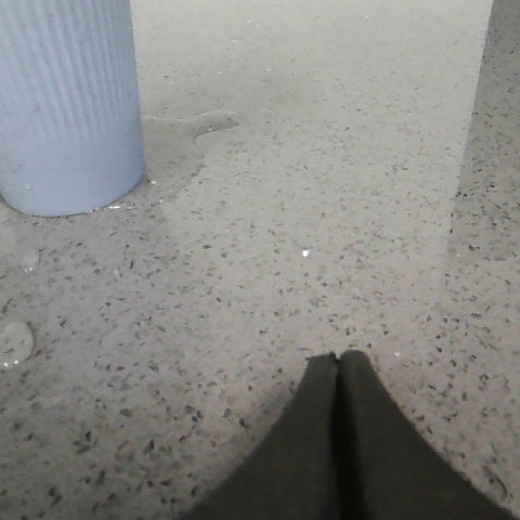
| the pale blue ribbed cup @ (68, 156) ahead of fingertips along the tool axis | 0.094 m. |
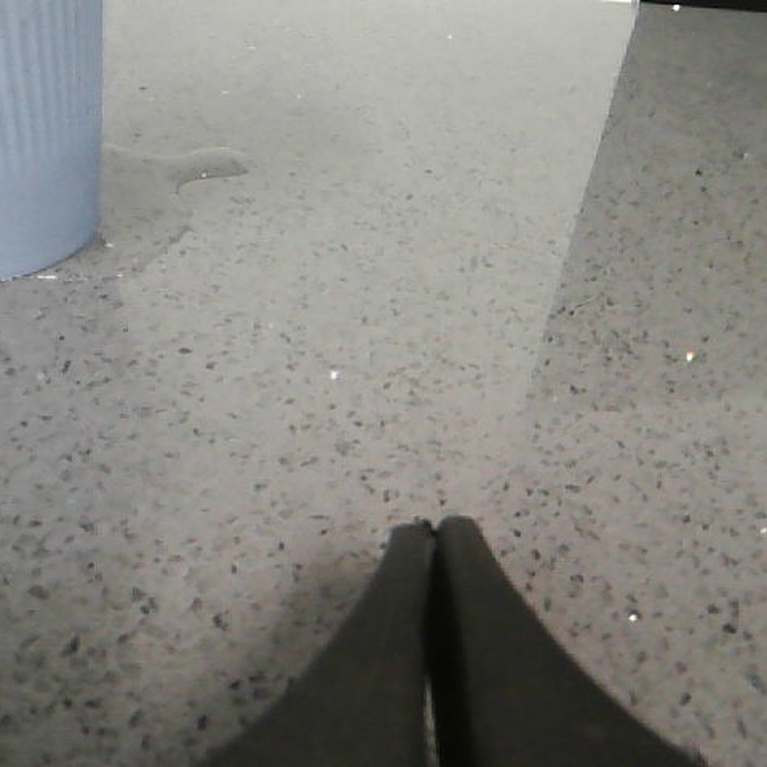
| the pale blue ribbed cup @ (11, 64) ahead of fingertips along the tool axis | 0.084 m. |
